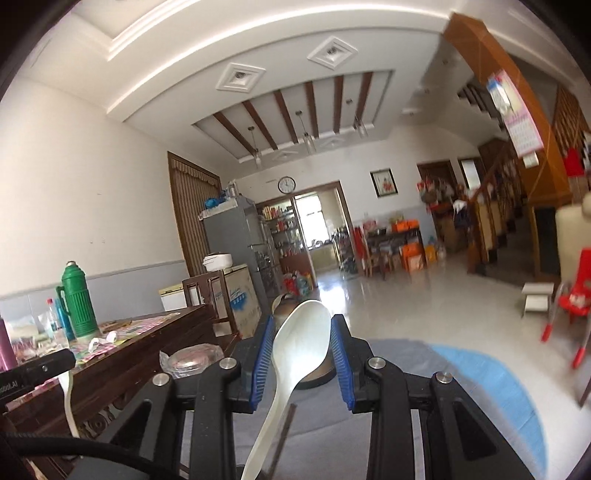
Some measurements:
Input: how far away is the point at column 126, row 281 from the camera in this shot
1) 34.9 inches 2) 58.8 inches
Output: 2
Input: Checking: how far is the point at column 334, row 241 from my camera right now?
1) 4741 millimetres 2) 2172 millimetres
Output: 1
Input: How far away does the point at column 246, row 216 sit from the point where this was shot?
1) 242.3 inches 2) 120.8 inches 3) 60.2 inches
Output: 2
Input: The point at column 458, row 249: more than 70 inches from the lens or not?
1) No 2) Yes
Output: 2
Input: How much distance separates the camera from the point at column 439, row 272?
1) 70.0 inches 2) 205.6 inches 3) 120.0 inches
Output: 3
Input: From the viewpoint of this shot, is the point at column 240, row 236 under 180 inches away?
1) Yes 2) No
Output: 1
